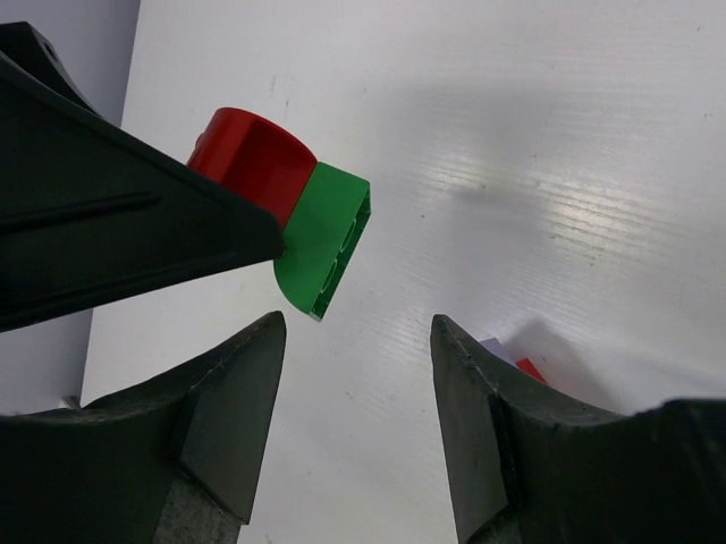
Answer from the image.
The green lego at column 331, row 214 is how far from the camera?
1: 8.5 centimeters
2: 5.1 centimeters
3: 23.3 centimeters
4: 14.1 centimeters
4: 14.1 centimeters
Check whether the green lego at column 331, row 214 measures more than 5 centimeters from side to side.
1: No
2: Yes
1: No
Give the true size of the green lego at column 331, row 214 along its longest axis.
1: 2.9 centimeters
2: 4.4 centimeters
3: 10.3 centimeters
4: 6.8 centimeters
2: 4.4 centimeters
